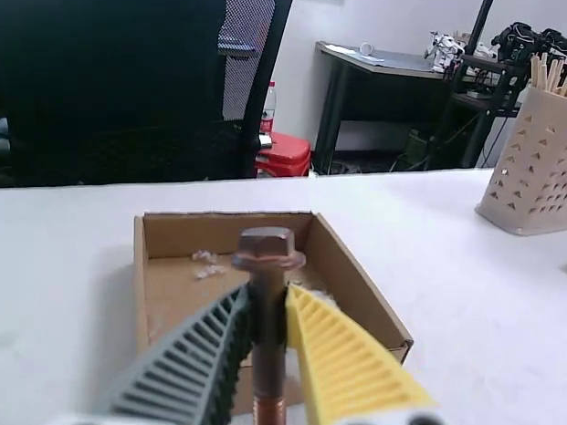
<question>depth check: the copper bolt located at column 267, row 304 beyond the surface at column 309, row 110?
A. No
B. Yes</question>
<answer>A.</answer>
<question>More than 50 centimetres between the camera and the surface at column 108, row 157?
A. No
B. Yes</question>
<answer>B.</answer>
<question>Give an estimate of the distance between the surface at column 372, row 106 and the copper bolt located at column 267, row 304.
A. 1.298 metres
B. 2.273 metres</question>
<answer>B.</answer>
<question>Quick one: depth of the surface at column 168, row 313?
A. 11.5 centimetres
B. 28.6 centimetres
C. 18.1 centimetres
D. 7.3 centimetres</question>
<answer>B.</answer>
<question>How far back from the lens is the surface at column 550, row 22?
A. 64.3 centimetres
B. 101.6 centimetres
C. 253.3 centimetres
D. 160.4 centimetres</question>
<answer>C.</answer>
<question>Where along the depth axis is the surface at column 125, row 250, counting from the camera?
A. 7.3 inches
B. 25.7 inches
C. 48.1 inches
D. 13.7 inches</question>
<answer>D.</answer>
